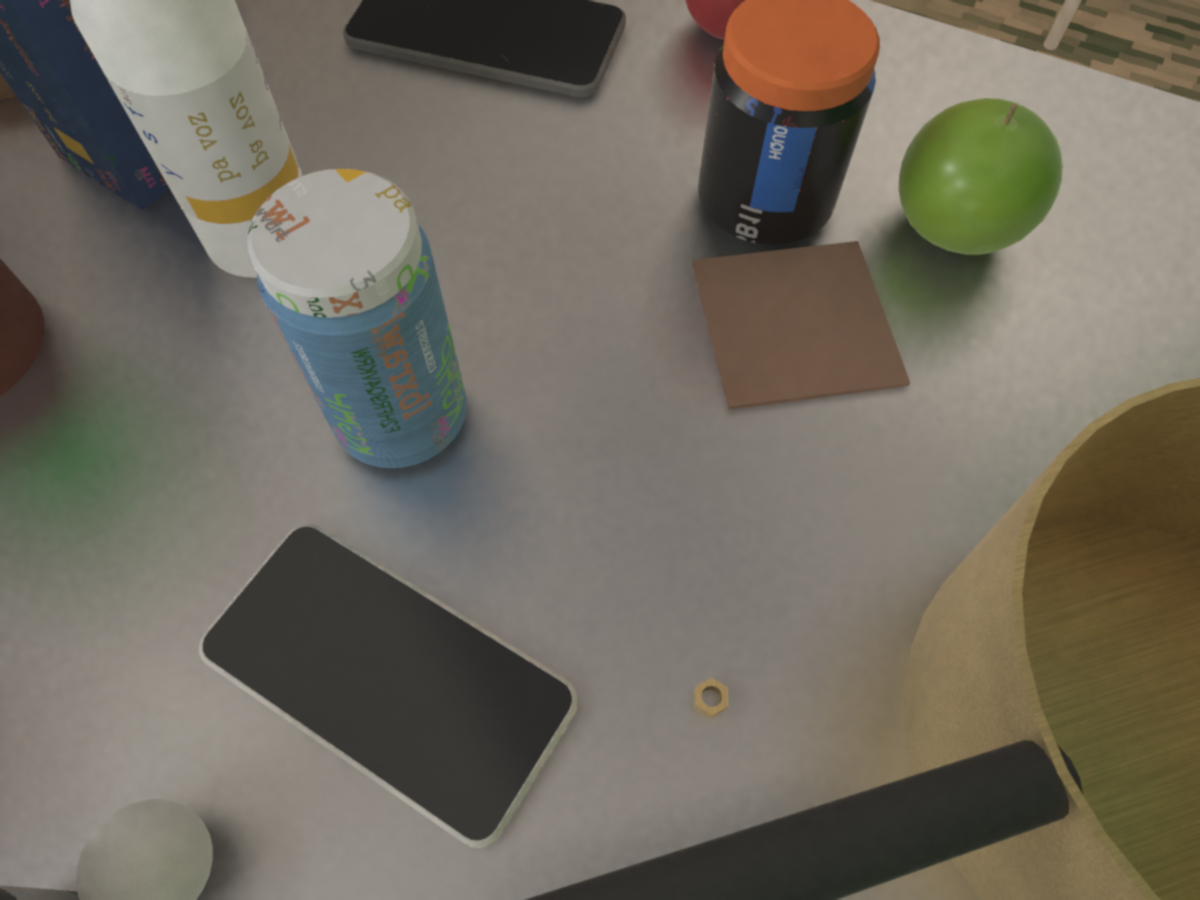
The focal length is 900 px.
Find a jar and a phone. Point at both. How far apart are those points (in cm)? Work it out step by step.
Jar: pixel (785, 116), depth ≈ 40.1 cm
Phone: pixel (496, 38), depth ≈ 54.1 cm
Difference across the image ≈ 17.5 cm
Depth difference = 54.1 - 40.1 = 14.0 cm
Straight-line distance = √(difference across the image² + depth difference²) = √(17.5² + 14.0²) = 22.4 cm
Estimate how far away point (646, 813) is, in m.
0.346
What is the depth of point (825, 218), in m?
0.470
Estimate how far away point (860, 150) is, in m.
0.511
